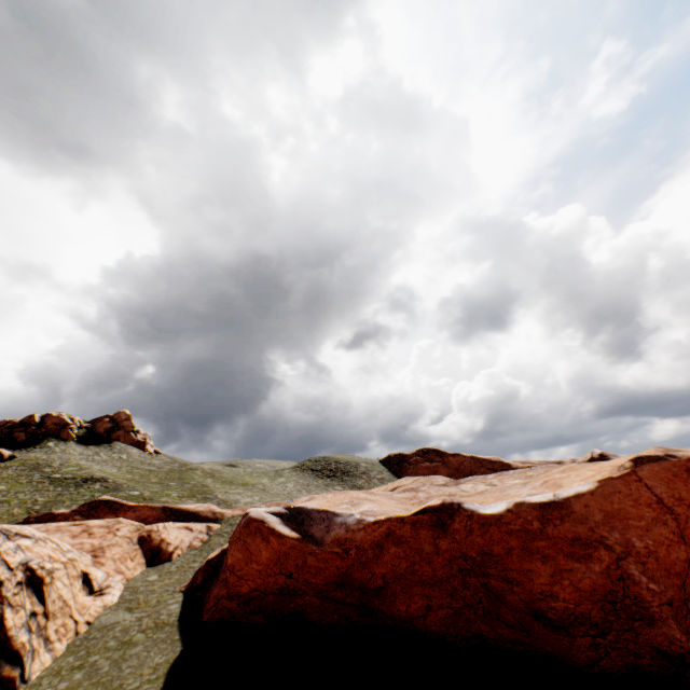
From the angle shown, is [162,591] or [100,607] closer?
[100,607]

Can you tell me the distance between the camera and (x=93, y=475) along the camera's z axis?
46.1 m

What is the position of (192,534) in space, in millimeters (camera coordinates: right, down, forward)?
(-12989, 16110, 29375)

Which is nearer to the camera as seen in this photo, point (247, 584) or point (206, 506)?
point (247, 584)

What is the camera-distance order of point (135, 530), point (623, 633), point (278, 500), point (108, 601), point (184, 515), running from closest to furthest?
1. point (623, 633)
2. point (108, 601)
3. point (135, 530)
4. point (184, 515)
5. point (278, 500)

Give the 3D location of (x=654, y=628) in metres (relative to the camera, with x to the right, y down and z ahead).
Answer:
(12.04, 10.99, 13.40)

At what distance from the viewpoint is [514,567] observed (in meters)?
14.8

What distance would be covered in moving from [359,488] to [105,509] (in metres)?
32.6

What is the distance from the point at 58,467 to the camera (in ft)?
160

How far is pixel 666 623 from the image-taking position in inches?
522

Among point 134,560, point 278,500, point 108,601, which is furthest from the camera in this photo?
point 278,500

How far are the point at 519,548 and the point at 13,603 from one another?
22.0 meters

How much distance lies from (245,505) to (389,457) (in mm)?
33143

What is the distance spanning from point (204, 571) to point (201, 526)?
10307 millimetres

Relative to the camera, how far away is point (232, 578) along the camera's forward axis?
1870 cm

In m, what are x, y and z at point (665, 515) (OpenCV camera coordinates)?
(13.27, 7.07, 14.27)

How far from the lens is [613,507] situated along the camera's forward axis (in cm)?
1424

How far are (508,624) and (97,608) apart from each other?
2168 cm

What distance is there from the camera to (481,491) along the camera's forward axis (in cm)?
2397

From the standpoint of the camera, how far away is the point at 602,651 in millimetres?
14133

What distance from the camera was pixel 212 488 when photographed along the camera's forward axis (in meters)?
46.7

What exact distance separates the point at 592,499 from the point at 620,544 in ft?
6.21

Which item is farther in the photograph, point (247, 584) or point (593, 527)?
point (247, 584)
